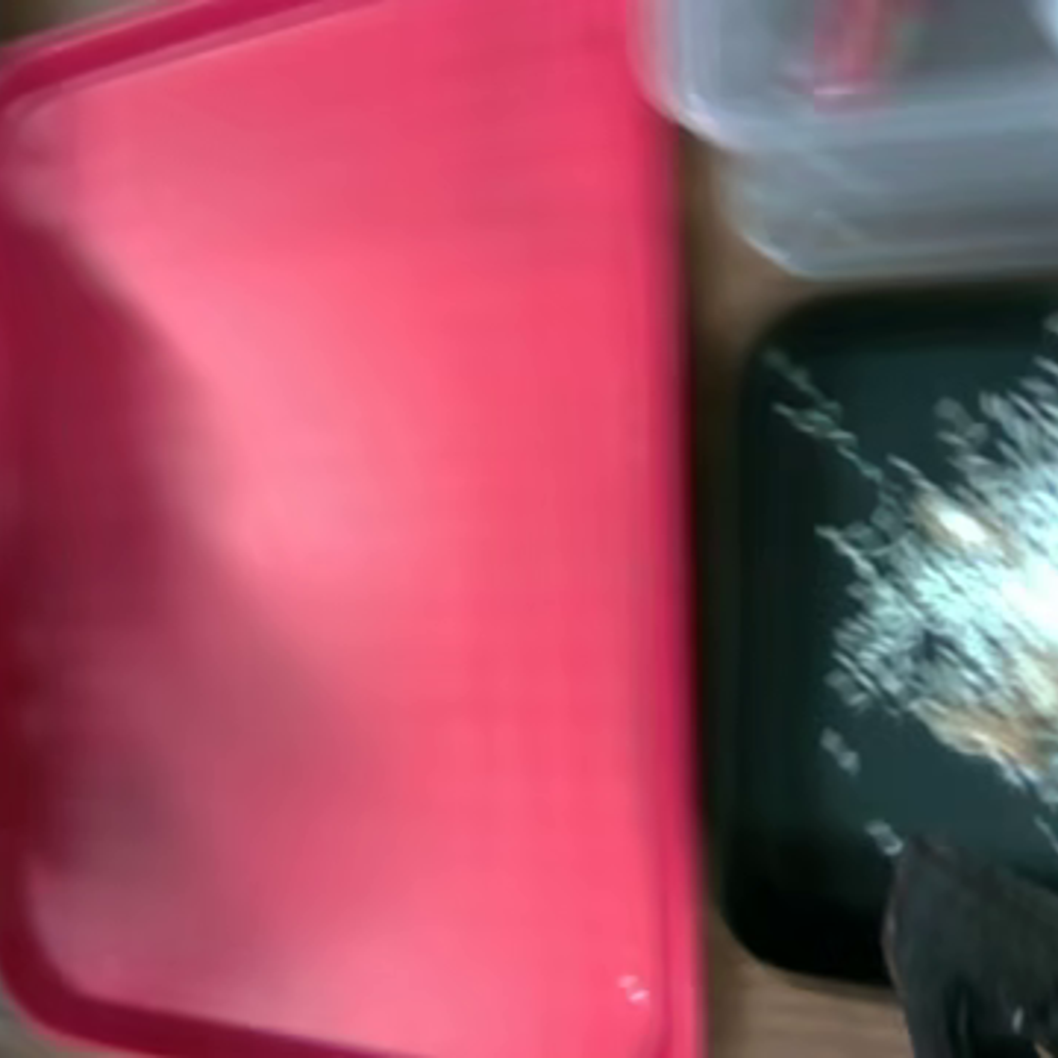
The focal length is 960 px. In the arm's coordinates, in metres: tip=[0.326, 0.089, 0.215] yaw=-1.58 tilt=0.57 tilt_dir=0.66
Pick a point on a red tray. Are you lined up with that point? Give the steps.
Red tray: pixel (324, 436)
Going straight down, the gripper lands at: (690, 647)
Error right in the picture ≈ -0.132 m
Error up in the picture ≈ 0.072 m
Picture right, in the arm's axes = (cos(yaw), sin(yaw)) = (cos(-1.58), sin(-1.58)) = (-0.009, -1.000)
Picture up, in the arm's axes = (-sin(yaw), cos(yaw)) = (1.000, -0.009)
Move = error right * picture right + error up * picture up = -0.132 * (-0.009, -1.000) + 0.072 * (1.000, -0.009) = (0.073, 0.131) m
Target = tip + move = (0.326, 0.089) + (0.073, 0.131) = (0.399, 0.220) m
Distance to move = sqrt(0.073^2 + 0.131^2) = 0.150 m
Lined up (within 0.02 m)? 0.150 >= 0.02, so no
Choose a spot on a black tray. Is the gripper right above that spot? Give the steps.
Black tray: pixel (897, 351)
Going straight down, the gripper lands at: (690, 647)
Error right in the picture ≈ 0.059 m
Error up in the picture ≈ 0.089 m
Picture right, in the arm's axes = (cos(yaw), sin(yaw)) = (cos(-1.58), sin(-1.58)) = (-0.009, -1.000)
Picture up, in the arm's axes = (-sin(yaw), cos(yaw)) = (1.000, -0.009)
Move = error right * picture right + error up * picture up = 0.059 * (-0.009, -1.000) + 0.089 * (1.000, -0.009) = (0.088, -0.060) m
Target = tip + move = (0.326, 0.089) + (0.088, -0.060) = (0.414, 0.029) m
Distance to move = sqrt(0.088^2 + (-0.060)^2) = 0.107 m
Lined up (within 0.02 m)? 0.107 >= 0.02, so no
